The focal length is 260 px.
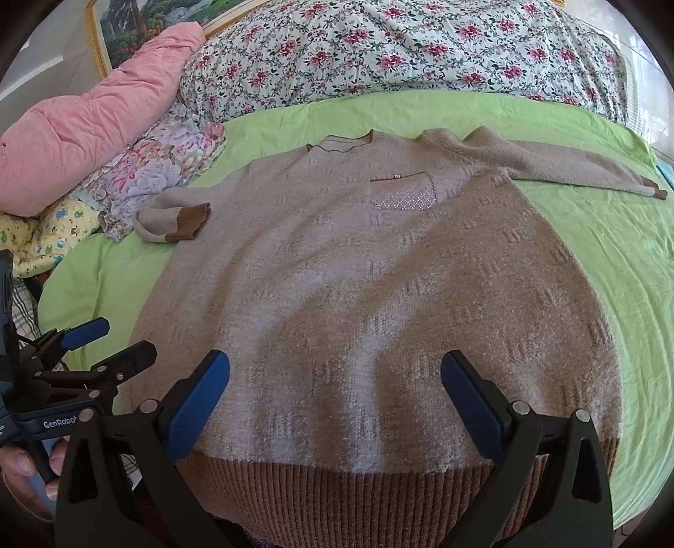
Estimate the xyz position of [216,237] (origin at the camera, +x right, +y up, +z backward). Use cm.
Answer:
(-16.2, 5.6, -33.1)

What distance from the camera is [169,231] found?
0.373 m

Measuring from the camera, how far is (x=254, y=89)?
548mm

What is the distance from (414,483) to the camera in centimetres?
9.8

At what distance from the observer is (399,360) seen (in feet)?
0.504

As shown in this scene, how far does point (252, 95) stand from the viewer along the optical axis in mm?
564

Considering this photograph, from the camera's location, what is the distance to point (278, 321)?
7.91 inches

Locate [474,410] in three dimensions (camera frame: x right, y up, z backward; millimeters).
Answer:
(49, -46, -72)

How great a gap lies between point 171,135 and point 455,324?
81.3 cm

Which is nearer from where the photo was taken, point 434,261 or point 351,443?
point 351,443

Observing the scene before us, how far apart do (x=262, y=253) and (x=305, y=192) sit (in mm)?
124

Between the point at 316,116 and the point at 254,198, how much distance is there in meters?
0.323

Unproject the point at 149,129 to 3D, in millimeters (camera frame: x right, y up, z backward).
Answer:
(-549, 442, -531)

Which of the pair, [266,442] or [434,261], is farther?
[434,261]

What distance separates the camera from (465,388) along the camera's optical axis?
8.0 cm

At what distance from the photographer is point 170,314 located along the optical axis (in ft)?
0.768

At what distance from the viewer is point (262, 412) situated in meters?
0.158

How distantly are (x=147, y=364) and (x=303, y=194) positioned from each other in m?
0.282

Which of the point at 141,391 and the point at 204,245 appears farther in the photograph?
the point at 204,245

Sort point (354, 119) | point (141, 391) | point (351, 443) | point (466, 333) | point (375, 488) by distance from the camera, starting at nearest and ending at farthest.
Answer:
point (375, 488), point (351, 443), point (466, 333), point (141, 391), point (354, 119)

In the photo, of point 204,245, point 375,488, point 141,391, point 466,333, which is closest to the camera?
point 375,488

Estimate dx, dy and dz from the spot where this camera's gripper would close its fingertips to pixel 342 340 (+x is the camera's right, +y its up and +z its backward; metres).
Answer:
(0.005, -0.005, -0.040)

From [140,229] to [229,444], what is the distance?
423mm

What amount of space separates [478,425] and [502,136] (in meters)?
0.500

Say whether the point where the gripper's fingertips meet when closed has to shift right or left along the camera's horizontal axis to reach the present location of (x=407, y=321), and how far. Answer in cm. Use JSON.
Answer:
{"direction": "right", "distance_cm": 5.0}

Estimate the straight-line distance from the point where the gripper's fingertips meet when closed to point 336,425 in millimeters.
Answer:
52

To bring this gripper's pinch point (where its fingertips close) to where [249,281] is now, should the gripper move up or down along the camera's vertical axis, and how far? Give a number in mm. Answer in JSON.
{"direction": "up", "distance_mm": 33}
